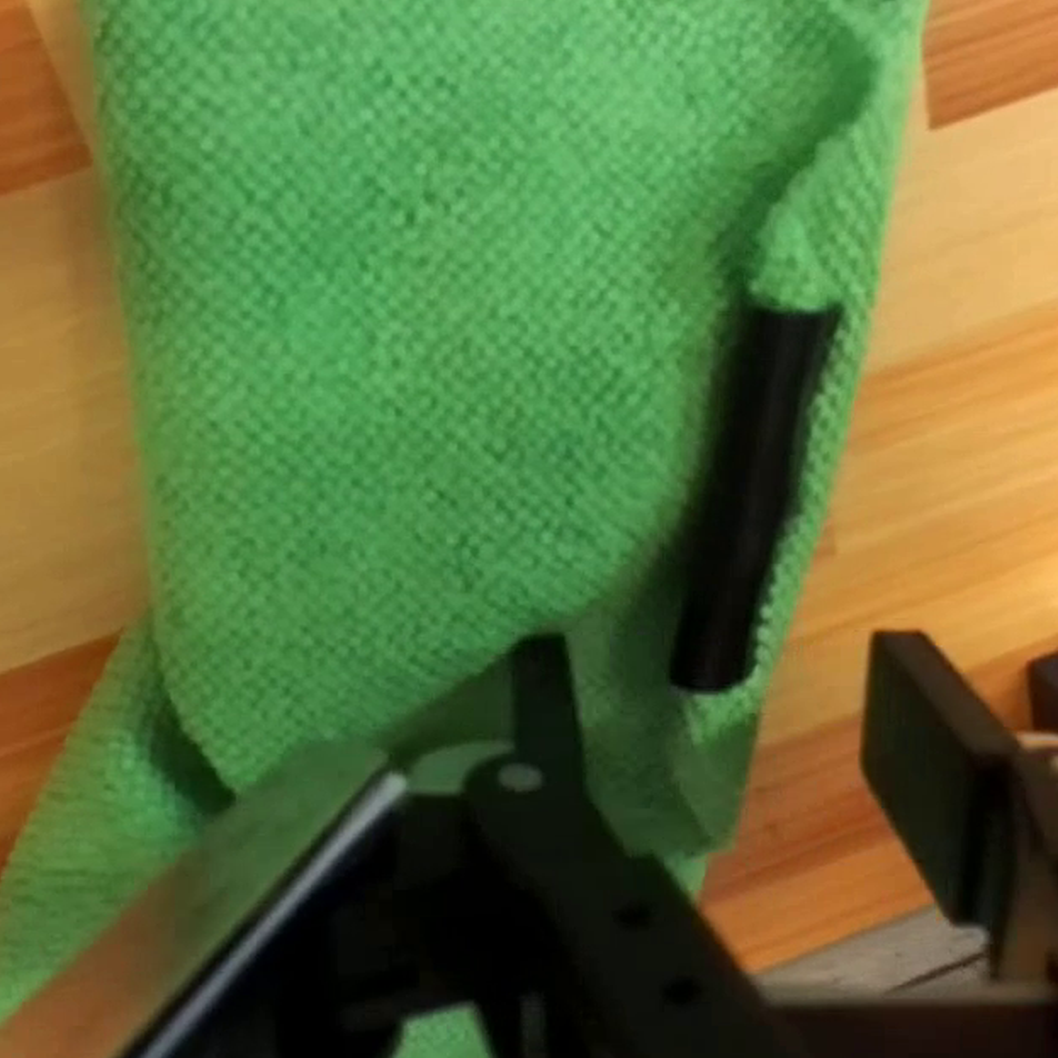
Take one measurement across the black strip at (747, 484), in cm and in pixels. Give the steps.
Actual size ≈ 5.3 cm
Opposite edges: (696, 691), (790, 313)
Size in the image = √((790 − 696)² + (691 − 313)²) = 390 px
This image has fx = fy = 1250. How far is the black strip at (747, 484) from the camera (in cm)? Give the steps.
Distance = focal length × actual size ÷ size in the image = 1250 × 5.3 ÷ 390 = 17.0 cm
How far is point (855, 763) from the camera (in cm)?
21.8
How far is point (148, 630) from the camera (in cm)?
17.4
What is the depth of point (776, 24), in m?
0.151
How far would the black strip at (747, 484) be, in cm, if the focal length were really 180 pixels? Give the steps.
Distance = focal length × actual size ÷ size in the image = 180 × 5.3 ÷ 390 = 2.4 cm
